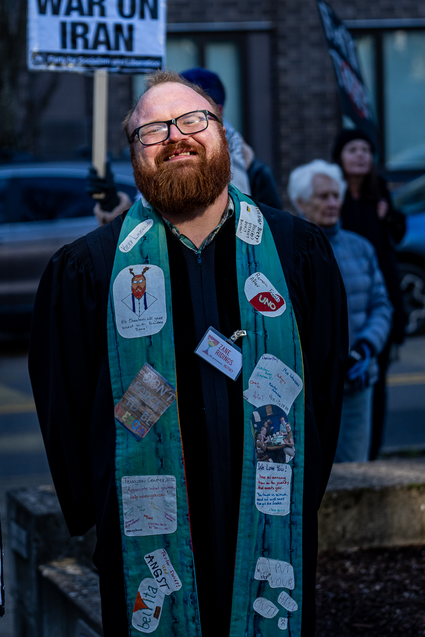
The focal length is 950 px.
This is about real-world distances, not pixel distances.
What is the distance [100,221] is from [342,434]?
4.80 feet

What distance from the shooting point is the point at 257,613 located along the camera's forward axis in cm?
230

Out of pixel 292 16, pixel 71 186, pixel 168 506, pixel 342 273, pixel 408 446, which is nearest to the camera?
pixel 168 506

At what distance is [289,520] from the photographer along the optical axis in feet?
7.70

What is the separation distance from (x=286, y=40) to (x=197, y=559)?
552 inches

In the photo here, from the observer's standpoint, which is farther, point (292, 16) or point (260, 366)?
point (292, 16)

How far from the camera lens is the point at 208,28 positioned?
50.0ft

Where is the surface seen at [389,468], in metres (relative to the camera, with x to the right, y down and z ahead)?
(0.75, 0.64, 4.09)

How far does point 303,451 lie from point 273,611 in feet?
1.28

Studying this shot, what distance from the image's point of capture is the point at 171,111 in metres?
2.35

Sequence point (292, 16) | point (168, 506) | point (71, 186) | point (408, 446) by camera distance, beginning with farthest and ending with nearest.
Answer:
point (292, 16)
point (71, 186)
point (408, 446)
point (168, 506)

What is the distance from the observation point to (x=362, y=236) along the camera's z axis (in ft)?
17.9

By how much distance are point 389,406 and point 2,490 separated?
341 centimetres

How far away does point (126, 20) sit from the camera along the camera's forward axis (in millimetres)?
4468

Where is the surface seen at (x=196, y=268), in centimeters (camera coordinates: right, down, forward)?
(-4, -13, 236)

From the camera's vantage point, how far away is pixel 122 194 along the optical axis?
13.4ft

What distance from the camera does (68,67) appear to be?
14.3 feet

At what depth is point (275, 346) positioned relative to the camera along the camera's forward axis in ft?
7.64

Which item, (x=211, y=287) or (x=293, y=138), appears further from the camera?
(x=293, y=138)

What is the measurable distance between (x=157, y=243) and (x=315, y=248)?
1.35ft

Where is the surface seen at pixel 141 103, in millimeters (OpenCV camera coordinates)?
(-181, -546, 2402)

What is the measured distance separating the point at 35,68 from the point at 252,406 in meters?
2.65

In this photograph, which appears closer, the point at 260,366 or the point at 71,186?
the point at 260,366
